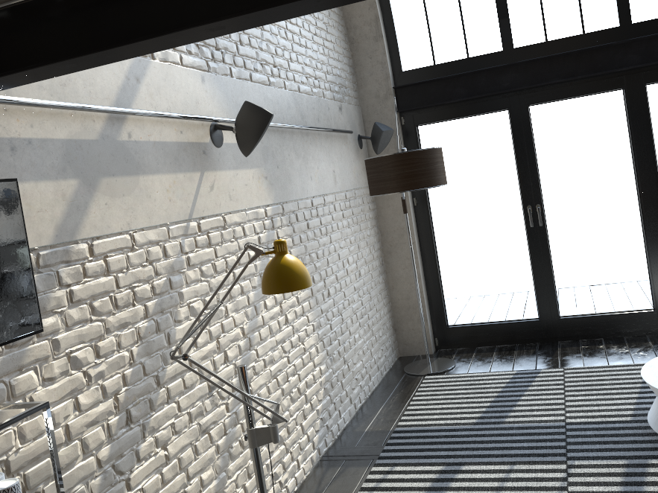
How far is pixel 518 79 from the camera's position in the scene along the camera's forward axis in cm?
597

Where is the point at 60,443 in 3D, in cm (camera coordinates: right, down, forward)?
(-93, 68, 234)

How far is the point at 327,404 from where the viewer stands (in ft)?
15.4

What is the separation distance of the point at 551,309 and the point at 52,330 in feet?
16.2

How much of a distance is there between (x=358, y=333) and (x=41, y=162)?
355 centimetres

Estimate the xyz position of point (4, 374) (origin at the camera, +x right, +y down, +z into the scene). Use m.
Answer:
(-1.03, 0.41, 2.15)

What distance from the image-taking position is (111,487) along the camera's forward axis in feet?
8.43

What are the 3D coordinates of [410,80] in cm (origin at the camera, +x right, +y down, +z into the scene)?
(79, -162, 633)

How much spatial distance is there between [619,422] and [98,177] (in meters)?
3.48

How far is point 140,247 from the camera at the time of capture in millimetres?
2886

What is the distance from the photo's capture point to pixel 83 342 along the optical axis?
2.50 meters

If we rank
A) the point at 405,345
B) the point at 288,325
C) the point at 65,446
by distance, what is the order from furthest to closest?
1. the point at 405,345
2. the point at 288,325
3. the point at 65,446

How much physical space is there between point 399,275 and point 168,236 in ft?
12.3

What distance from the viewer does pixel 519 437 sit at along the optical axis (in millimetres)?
4260

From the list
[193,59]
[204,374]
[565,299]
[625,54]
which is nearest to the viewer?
[204,374]

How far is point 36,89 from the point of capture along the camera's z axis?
7.87ft

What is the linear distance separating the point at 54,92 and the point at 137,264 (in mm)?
784

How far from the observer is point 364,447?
453cm

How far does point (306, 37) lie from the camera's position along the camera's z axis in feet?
17.0

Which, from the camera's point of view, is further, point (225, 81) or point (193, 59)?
point (225, 81)

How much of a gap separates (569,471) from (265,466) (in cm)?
169

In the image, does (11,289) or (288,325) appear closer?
(11,289)

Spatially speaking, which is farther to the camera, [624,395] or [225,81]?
[624,395]
